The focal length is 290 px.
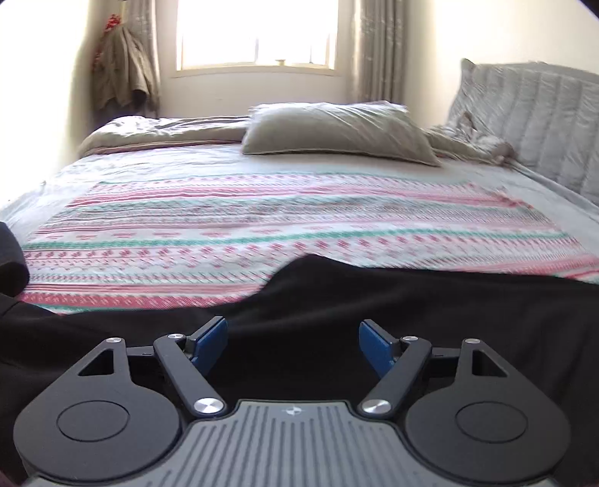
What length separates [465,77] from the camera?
1.37m

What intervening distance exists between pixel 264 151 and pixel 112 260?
0.61m

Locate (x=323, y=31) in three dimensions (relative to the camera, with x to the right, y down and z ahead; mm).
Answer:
(224, -1859, 2004)

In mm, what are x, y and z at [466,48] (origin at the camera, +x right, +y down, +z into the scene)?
(1156, -1370, 1385)

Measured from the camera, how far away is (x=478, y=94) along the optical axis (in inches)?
51.44

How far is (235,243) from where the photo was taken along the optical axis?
1.110ft

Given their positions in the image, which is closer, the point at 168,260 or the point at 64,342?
the point at 64,342

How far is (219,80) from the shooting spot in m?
1.99

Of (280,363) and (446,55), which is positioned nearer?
(280,363)

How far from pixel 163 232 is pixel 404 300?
0.30 meters

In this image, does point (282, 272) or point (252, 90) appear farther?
point (252, 90)

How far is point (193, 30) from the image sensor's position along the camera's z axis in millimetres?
1773

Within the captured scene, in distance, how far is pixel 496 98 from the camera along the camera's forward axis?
46.28 inches

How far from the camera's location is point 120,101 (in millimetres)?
1538

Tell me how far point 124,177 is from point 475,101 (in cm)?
179.3

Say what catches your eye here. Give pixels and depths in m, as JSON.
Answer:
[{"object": "grey pillow", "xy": [336, 130], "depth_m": 0.834}, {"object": "black pants", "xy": [378, 302], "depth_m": 0.229}]

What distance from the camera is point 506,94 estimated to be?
110.5 centimetres

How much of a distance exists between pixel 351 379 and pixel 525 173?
1.38 meters
